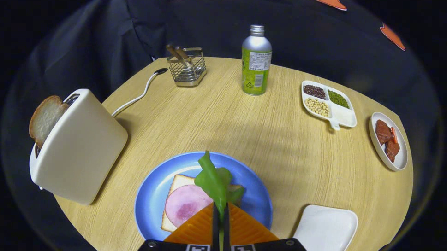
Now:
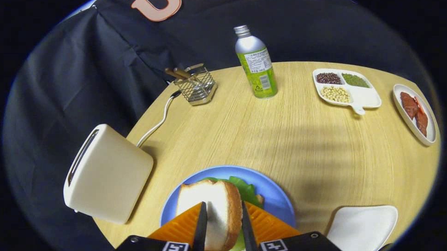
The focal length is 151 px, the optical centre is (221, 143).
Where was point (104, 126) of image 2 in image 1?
[86, 92]
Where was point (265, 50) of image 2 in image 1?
[270, 53]
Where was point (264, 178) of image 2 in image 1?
[247, 168]
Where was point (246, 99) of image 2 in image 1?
[233, 91]
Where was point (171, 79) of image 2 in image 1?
[158, 56]
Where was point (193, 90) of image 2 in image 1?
[181, 71]
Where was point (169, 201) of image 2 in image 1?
[145, 183]
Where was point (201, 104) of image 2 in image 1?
[187, 86]
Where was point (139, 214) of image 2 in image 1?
[106, 194]
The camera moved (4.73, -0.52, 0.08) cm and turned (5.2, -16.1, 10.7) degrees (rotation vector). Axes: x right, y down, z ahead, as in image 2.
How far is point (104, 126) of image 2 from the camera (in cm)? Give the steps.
Same point in image 1: (86, 92)
Lens distortion: too large to triangulate
Depth ≈ 23.5 cm
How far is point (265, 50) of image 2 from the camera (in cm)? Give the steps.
Same point in image 1: (270, 53)
Lens distortion: too large to triangulate
Depth ≈ 23.6 cm
